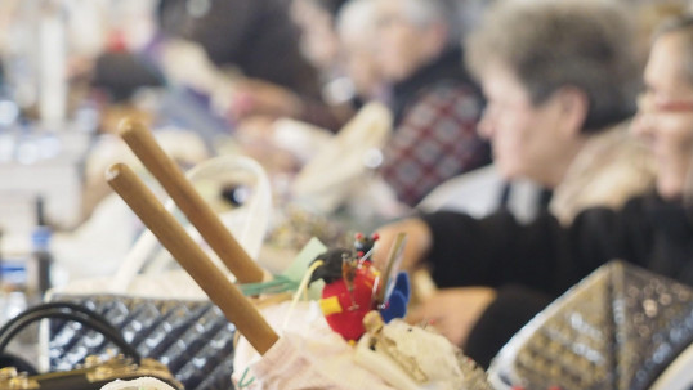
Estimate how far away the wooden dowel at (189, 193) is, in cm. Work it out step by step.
Edge pixels: (122, 120), (256, 283)
Real size: about 14.6 cm
Size in pixels = sqrt((256 - 122)^2 + (283 - 120)^2) = 211 px
Focal length: about 3240 px
Distance = focal length * real size / size in pixels = 3240 * 14.6 / 211 = 224.2 cm
